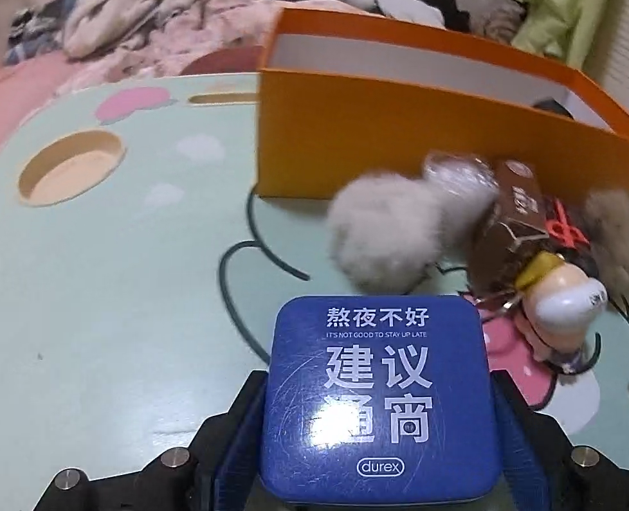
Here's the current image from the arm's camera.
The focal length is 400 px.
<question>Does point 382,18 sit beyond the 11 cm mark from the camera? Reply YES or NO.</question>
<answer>YES</answer>
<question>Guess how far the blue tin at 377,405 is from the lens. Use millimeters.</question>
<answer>92 mm</answer>
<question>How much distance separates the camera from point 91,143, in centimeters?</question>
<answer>23.2 cm</answer>
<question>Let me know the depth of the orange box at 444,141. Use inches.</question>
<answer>6.6 in</answer>
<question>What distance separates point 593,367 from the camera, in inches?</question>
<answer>5.4 in</answer>
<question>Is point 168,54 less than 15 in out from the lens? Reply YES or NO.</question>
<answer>NO</answer>
